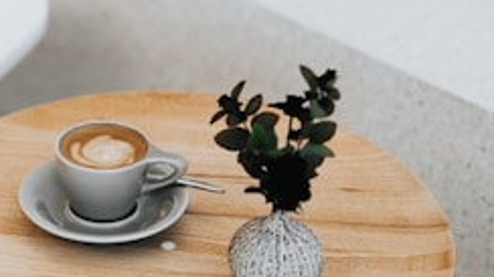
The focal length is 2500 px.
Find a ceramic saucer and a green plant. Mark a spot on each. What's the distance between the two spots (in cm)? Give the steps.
Ceramic saucer: at (75, 229), depth ≈ 218.0 cm
Green plant: at (264, 138), depth ≈ 206.6 cm
Offset across the image ≈ 17.3 cm
Depth offset = 218.0 − 206.6 = 11.4 cm
Total distance = √(offset across the image² + depth offset²) = √(17.3² + 11.4²) = 20.7 cm
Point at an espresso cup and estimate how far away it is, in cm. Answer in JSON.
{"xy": [110, 168], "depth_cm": 215.8}
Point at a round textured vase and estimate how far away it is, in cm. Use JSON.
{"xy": [276, 257], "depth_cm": 205.7}
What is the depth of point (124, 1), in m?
2.80
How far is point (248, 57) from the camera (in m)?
2.66
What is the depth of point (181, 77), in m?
2.75
